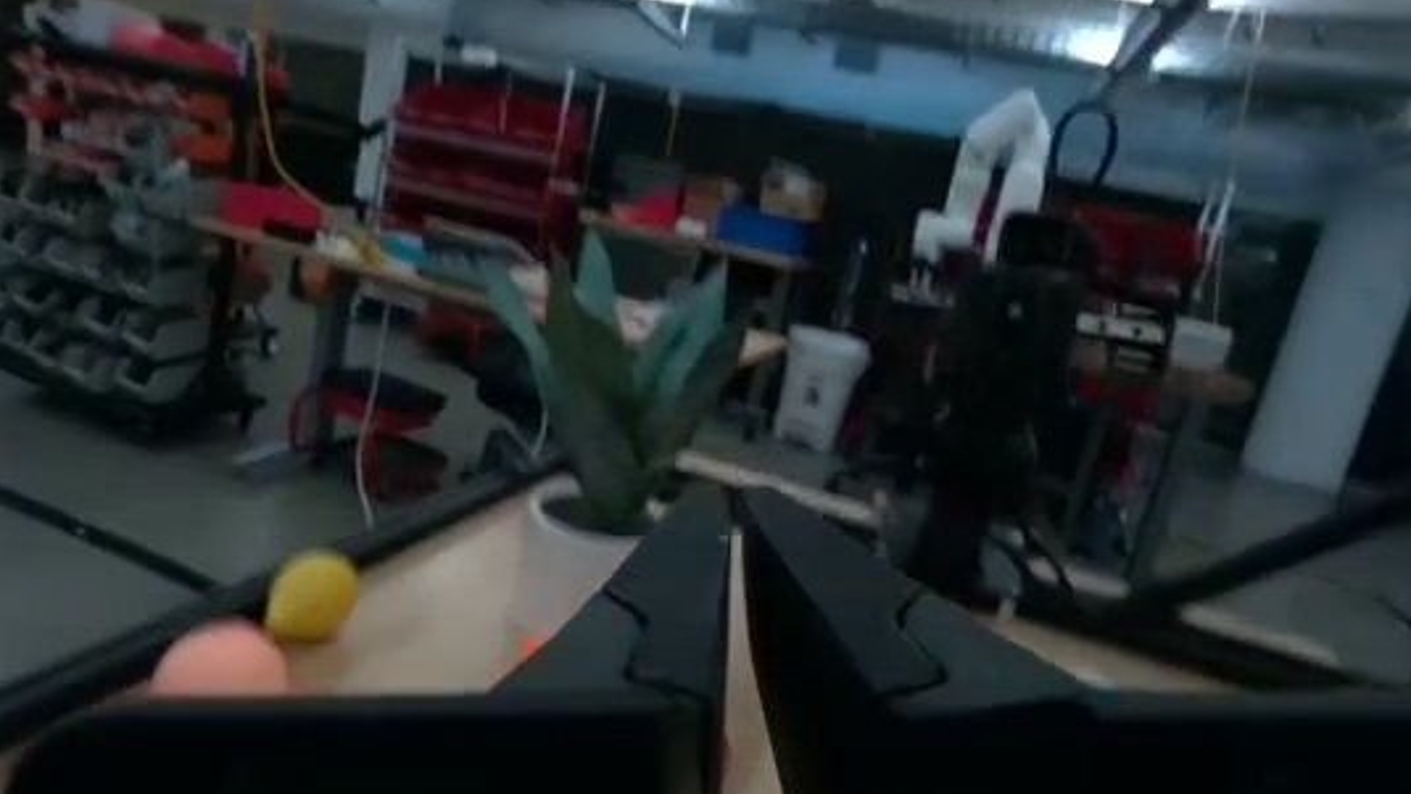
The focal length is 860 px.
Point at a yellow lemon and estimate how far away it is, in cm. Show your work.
Location: (317, 586)
Endpoints: (270, 596), (357, 596)
Size in pixels = 357 − 270 = 87 px
True size ≈ 4.4 cm
Depth = focal length × true size ÷ size in pixels = 860 × 4.4 ÷ 87 = 43.5 cm
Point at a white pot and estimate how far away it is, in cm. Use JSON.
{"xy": [568, 557], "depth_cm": 50.2}
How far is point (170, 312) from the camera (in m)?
2.911
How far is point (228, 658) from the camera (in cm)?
36.9
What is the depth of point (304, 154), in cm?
301.7
